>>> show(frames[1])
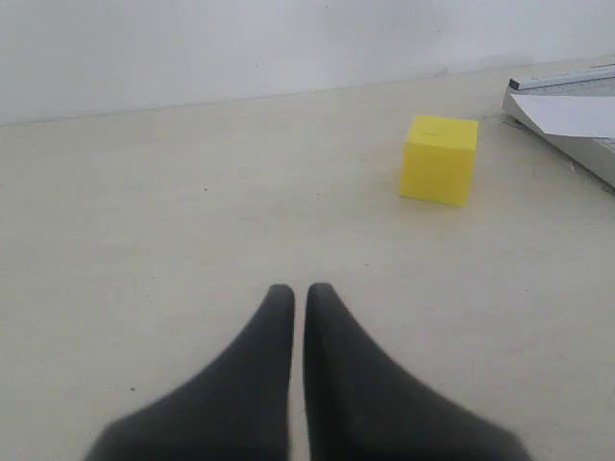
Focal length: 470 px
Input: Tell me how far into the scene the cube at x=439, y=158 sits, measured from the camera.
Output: 41 cm
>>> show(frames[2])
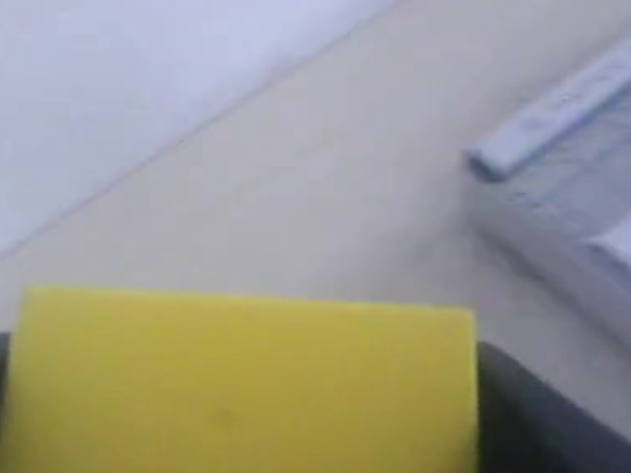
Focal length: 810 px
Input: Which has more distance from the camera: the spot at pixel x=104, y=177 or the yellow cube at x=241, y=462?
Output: the spot at pixel x=104, y=177
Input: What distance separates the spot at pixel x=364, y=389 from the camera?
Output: 11 cm
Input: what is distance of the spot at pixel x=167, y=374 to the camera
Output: 10 cm
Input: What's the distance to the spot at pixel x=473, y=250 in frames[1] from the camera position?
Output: 37 cm
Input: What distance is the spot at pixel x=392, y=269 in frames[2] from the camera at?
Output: 38 cm
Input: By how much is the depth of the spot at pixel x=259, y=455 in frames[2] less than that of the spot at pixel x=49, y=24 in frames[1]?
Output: 46 cm
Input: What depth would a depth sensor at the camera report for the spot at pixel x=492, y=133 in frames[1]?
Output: 54 cm
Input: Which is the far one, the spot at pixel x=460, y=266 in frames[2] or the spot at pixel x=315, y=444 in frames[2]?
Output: the spot at pixel x=460, y=266 in frames[2]
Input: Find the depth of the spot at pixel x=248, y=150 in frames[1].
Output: 54 cm
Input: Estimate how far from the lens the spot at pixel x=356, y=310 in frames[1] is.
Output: 33 cm
